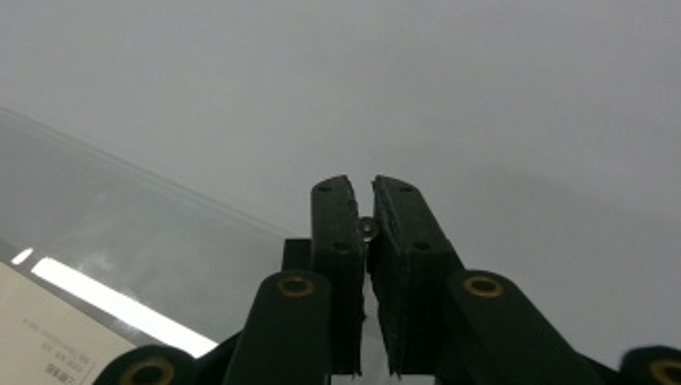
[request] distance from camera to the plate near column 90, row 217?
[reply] about 16.7 cm
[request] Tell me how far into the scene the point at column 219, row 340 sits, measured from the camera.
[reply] about 14.7 cm
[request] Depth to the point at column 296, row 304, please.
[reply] about 6.7 cm
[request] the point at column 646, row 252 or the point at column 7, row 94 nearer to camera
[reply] the point at column 646, row 252
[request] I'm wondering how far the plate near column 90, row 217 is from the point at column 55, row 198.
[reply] about 1.8 cm
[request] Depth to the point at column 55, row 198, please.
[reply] about 17.1 cm
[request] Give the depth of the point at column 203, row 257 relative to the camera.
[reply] about 15.9 cm
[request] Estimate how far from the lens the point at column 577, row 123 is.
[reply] about 17.1 cm
